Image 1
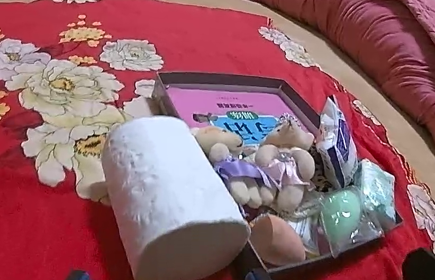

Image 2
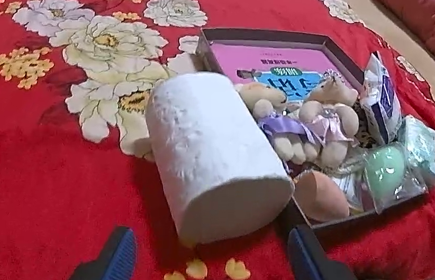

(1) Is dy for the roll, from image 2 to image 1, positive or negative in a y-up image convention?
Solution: negative
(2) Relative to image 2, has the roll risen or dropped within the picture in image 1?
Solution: dropped
